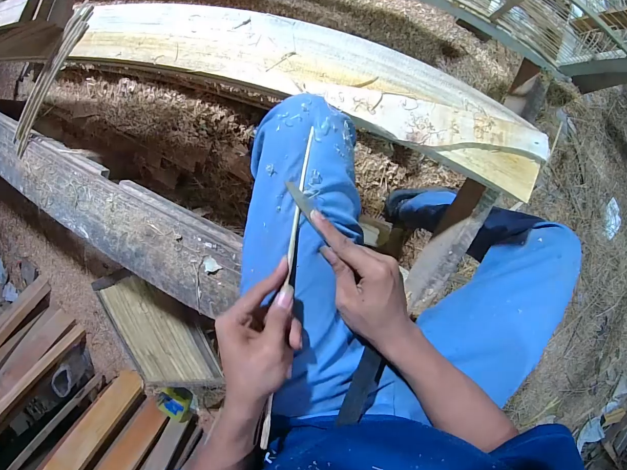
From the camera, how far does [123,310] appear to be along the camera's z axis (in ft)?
2.674

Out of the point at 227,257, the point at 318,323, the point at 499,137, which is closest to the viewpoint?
the point at 318,323

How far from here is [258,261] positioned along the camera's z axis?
1.109 feet

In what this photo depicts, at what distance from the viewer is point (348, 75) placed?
384 millimetres

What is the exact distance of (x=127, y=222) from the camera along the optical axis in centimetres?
49.0

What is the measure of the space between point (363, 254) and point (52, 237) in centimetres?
164.1

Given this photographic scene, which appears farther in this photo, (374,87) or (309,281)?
(374,87)

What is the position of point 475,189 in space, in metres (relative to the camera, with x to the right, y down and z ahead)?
(0.304, -0.089, 0.531)

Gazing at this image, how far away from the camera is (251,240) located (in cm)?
35.1

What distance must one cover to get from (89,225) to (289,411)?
501 mm

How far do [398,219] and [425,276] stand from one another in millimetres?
348

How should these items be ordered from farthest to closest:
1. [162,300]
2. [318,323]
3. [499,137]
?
[162,300]
[499,137]
[318,323]

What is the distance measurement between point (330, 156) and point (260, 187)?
0.084m

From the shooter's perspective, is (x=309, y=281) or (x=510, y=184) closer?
(x=309, y=281)

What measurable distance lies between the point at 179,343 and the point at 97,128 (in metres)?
0.819

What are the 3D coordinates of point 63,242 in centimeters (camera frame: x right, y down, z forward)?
(-121.8, 1.1, 117.9)

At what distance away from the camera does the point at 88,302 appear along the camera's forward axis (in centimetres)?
116.5

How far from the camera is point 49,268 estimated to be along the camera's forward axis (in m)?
1.197

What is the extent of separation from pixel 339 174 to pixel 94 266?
130.4cm

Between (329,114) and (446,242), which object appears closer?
(329,114)

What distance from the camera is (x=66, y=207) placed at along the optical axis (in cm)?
50.5

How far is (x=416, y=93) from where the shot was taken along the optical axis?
37.5cm

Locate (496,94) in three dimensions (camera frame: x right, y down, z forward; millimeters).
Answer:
(594, -465, 821)
